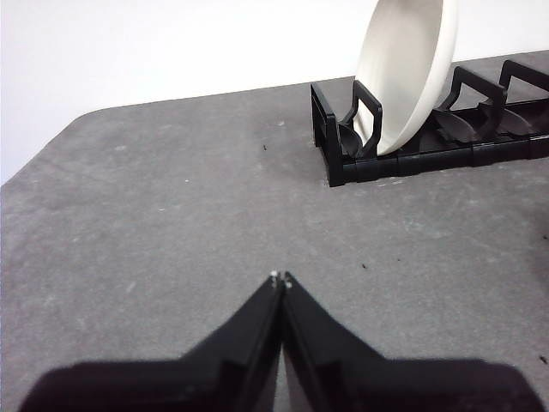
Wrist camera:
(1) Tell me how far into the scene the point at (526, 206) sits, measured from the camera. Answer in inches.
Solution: 13.6 inches.
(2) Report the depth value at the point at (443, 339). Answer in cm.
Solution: 24.3 centimetres.
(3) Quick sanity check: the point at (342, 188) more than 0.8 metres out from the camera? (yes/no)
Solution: No.
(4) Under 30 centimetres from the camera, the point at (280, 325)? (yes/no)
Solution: Yes.
